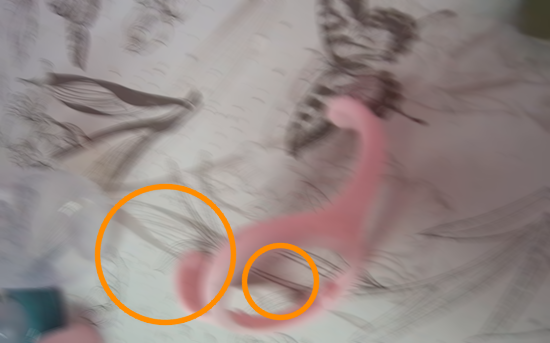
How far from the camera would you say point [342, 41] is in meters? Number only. 0.173
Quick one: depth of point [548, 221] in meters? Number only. 0.123
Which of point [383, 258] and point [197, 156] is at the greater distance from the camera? point [197, 156]
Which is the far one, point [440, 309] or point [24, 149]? point [24, 149]
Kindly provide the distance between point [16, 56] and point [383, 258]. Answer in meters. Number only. 0.411
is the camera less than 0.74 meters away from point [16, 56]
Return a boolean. True
